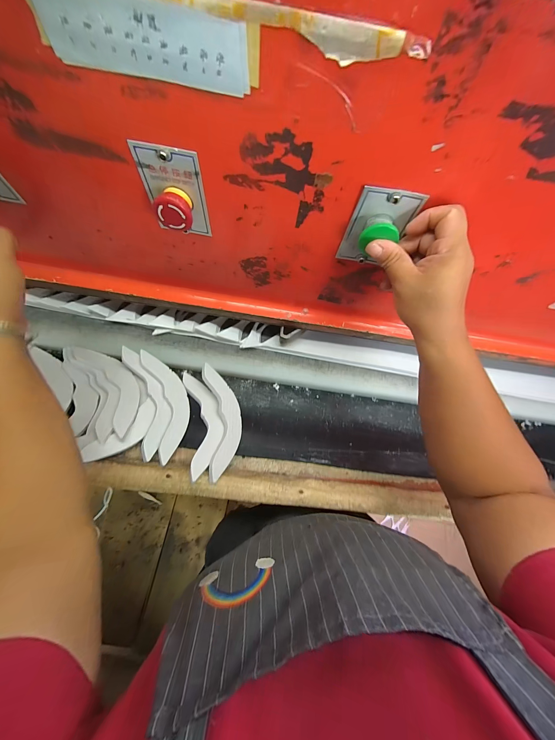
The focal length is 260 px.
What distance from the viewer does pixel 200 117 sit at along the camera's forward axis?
0.669ft

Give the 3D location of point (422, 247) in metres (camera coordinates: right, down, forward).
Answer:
(0.146, -0.123, 0.262)

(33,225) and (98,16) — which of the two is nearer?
(98,16)

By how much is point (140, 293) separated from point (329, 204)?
1.041 ft

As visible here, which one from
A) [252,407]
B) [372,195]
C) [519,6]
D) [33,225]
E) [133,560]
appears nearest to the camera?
[519,6]

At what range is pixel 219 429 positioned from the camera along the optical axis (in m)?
0.435

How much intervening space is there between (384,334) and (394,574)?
0.335 m

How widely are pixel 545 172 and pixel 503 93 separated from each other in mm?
81

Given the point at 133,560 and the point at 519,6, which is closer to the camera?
the point at 519,6

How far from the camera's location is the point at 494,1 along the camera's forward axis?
140 mm

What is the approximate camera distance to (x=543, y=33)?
5.81 inches

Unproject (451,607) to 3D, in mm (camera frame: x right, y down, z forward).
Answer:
(117, 160, 176)

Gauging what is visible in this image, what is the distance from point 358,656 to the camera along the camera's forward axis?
0.535 ft

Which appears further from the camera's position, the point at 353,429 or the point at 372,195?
the point at 353,429

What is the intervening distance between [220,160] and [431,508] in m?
0.533

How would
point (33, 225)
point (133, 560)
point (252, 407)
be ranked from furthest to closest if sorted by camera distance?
1. point (133, 560)
2. point (252, 407)
3. point (33, 225)

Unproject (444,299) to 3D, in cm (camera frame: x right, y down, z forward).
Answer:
(15.3, -6.4, 23.9)

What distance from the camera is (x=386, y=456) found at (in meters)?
0.466

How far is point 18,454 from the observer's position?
23.2 centimetres

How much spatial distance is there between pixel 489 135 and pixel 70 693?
48.5cm

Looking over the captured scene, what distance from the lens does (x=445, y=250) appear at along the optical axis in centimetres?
23.2

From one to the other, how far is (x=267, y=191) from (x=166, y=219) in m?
0.107

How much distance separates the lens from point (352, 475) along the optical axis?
17.79 inches
